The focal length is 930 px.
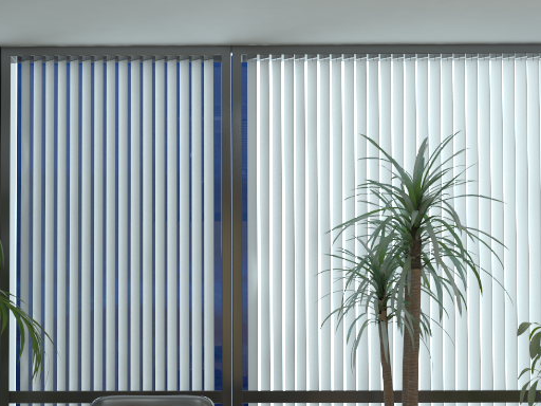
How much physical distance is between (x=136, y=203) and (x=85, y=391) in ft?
4.21

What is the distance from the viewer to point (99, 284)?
6103 mm

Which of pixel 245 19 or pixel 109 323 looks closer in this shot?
pixel 245 19

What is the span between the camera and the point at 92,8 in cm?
545

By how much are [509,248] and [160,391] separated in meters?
2.49

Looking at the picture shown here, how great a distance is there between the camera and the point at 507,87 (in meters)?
6.36

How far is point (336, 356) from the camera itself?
612 centimetres

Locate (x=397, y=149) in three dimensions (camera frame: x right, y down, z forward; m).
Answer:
(0.84, -0.35, 6.29)

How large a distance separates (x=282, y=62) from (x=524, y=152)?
1.71m

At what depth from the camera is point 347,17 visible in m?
5.68

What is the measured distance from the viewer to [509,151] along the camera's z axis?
6.30 m

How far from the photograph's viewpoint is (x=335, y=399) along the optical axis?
599 centimetres

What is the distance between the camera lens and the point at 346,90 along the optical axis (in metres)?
6.33

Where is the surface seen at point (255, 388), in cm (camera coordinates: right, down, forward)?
(-10, 122, 606)

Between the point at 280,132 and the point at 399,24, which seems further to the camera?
the point at 280,132

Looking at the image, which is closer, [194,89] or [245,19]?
[245,19]

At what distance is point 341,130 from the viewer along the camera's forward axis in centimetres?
626

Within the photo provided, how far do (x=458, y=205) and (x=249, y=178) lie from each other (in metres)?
1.39

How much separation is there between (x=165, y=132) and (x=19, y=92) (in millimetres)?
1020

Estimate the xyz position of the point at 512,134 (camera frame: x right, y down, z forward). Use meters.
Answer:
(1.60, -0.44, 6.30)

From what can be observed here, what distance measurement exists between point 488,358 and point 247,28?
264 cm
